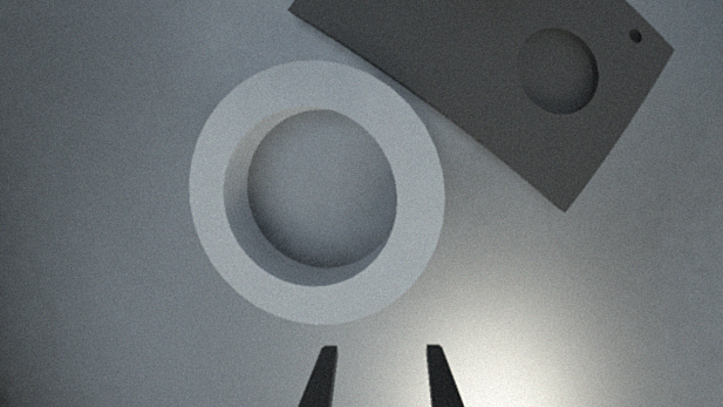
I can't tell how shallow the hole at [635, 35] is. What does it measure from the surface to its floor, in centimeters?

0.5

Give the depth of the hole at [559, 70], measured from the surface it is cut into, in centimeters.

0.6

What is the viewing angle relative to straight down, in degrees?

14

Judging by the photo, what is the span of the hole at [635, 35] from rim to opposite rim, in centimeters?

0.7

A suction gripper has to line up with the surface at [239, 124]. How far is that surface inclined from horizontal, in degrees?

0

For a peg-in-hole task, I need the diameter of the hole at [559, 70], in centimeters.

3.9

